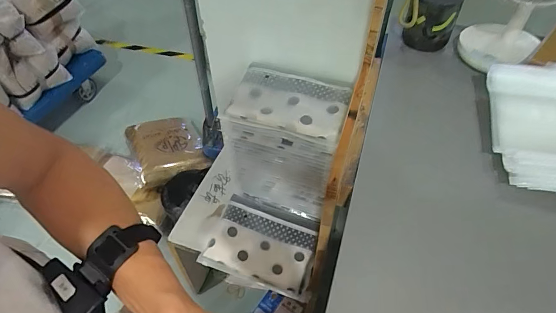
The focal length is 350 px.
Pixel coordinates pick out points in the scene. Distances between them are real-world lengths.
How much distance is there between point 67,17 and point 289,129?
50.31 inches

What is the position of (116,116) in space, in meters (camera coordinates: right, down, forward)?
(-0.723, -0.181, 1.581)

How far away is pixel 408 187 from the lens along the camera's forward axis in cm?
51.9

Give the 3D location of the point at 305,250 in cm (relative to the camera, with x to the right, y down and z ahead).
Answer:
(5.7, 19.5, 74.1)

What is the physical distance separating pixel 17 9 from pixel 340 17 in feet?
3.767

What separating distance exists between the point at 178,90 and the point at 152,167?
550mm

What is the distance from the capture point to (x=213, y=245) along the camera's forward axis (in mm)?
732

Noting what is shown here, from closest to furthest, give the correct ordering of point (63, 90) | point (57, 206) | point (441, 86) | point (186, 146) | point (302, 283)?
point (57, 206) < point (441, 86) < point (302, 283) < point (186, 146) < point (63, 90)

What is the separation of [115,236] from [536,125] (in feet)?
1.687

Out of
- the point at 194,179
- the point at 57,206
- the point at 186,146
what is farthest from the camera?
the point at 186,146

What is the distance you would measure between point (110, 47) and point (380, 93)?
1.635m

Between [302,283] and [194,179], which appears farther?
[194,179]

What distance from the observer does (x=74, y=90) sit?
4.930 feet

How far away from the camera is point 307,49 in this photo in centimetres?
73.3

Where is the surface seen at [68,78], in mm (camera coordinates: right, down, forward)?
(-824, -307, 1384)

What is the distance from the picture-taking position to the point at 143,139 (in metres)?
1.261

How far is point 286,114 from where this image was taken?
637 mm

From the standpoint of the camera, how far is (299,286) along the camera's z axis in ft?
2.303

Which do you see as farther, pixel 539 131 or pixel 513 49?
pixel 513 49

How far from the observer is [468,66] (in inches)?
23.18

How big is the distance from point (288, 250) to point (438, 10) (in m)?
0.525

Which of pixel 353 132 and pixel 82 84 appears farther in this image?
pixel 82 84

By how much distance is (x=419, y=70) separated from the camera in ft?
1.975
